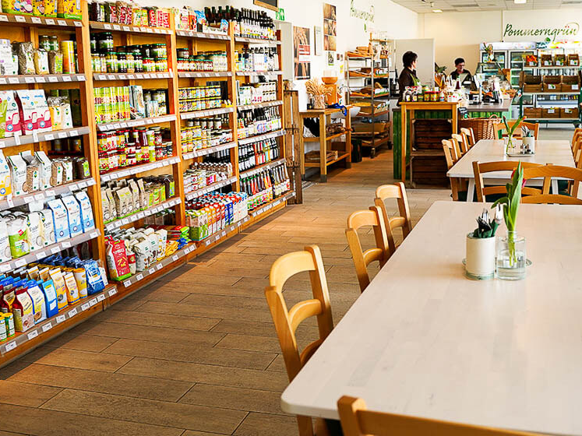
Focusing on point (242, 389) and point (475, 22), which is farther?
point (475, 22)

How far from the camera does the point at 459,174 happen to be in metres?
4.88

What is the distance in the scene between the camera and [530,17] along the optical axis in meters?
20.4

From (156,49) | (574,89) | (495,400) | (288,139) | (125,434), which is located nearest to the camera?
(495,400)

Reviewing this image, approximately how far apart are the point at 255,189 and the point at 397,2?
11712 millimetres

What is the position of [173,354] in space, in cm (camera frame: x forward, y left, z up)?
(392, 64, -75)

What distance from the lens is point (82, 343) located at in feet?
13.6

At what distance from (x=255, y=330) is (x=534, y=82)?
1475cm

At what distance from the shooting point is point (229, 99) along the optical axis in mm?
6648

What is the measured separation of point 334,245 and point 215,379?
2796 mm

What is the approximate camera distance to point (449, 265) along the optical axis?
102 inches

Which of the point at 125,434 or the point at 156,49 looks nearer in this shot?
the point at 125,434

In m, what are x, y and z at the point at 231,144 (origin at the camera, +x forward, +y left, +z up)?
(6.59, 0.54, 0.68)

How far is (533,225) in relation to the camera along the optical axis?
10.5 feet

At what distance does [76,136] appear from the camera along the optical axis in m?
4.68

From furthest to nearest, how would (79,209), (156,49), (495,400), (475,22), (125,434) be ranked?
(475,22)
(156,49)
(79,209)
(125,434)
(495,400)

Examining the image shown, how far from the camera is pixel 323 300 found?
2371 millimetres

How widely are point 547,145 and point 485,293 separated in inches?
186

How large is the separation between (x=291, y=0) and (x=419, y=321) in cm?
830

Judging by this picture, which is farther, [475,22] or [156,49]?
[475,22]

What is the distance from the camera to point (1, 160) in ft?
12.6

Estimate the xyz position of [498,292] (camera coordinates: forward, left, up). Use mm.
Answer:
(2260, -665, -239)

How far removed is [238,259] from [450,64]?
1702 centimetres
